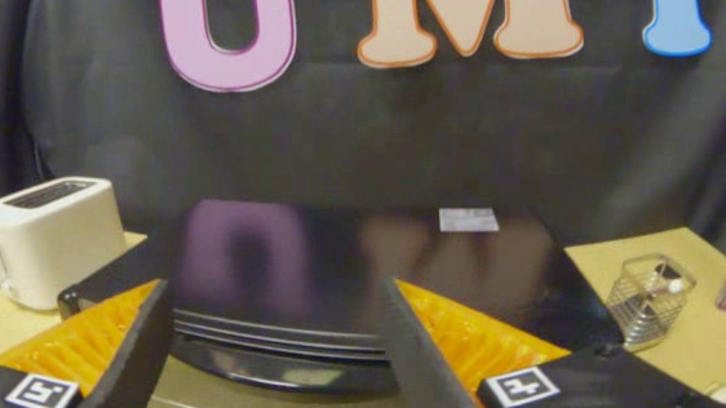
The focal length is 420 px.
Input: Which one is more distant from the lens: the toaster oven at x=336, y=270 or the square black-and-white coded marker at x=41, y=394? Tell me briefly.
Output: Farther: the toaster oven
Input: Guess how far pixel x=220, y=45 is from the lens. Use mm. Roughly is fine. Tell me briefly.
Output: 705 mm, roughly.
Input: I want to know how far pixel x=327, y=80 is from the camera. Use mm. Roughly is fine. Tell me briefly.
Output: I'd estimate 703 mm.
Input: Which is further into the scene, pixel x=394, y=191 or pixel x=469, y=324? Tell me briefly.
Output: That's pixel x=394, y=191.
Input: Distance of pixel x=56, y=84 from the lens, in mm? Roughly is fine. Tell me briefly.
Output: Roughly 718 mm from the viewpoint.
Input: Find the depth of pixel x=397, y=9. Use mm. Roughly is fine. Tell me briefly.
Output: About 630 mm from the camera.
